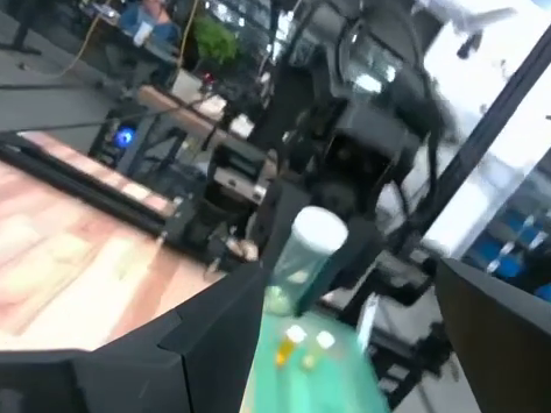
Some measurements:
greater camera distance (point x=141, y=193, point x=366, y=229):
point x=141, y=193
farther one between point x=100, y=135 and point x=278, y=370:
point x=100, y=135
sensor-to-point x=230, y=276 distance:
95 millimeters
